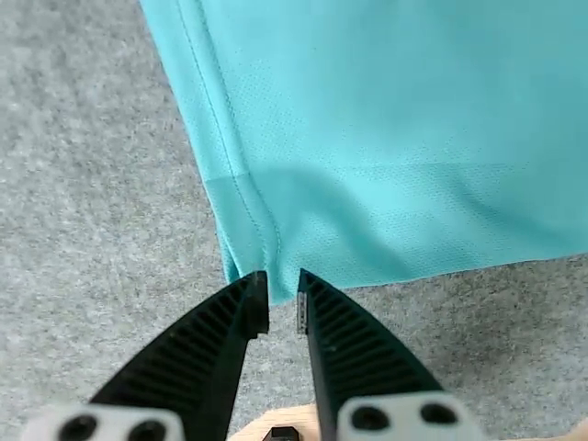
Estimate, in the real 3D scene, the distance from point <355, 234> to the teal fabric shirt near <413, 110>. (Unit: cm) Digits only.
5.8
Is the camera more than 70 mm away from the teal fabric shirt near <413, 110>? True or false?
true
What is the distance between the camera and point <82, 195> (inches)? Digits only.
7.5
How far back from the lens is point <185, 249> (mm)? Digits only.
205
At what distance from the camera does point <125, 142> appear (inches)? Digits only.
7.1
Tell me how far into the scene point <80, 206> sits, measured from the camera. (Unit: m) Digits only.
0.194
